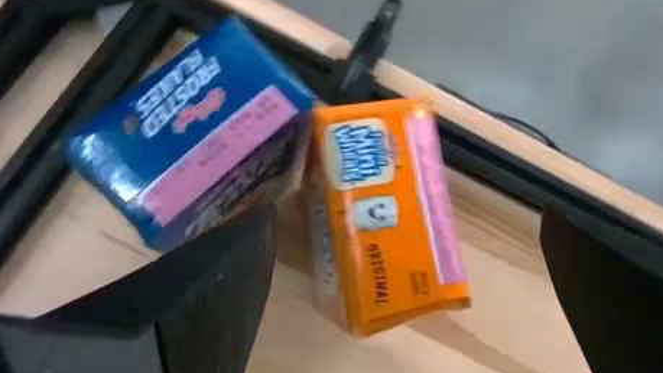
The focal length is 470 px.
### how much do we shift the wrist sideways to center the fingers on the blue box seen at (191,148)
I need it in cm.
left: 6.6

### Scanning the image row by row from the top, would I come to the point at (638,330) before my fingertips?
no

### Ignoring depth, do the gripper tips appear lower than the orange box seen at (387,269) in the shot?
no

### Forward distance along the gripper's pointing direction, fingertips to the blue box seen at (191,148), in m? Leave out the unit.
0.037

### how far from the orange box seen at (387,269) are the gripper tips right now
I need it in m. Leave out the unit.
0.039

